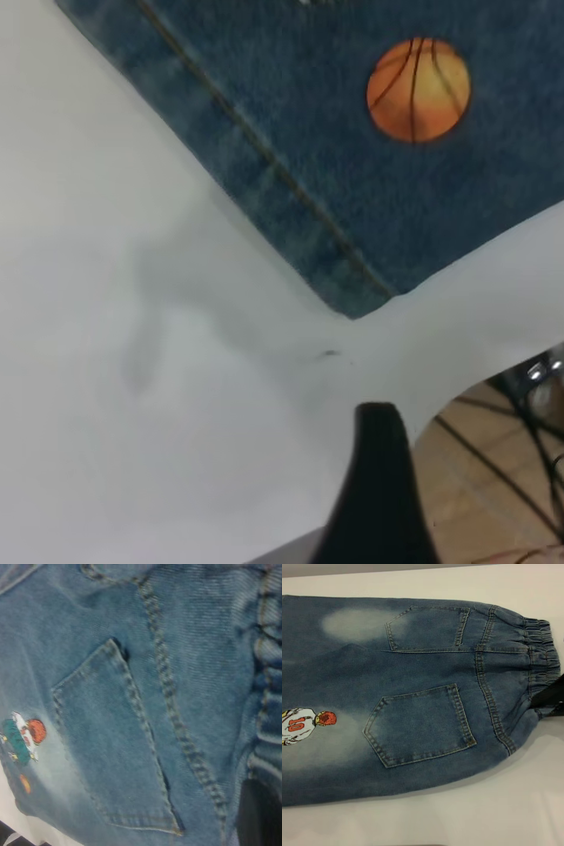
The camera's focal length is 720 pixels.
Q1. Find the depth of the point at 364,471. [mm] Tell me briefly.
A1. The point at 364,471 sits about 101 millimetres away.

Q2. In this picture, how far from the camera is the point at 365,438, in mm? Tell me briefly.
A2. It's roughly 110 millimetres from the lens.

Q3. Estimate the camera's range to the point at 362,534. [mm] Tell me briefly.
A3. It's 86 millimetres away.

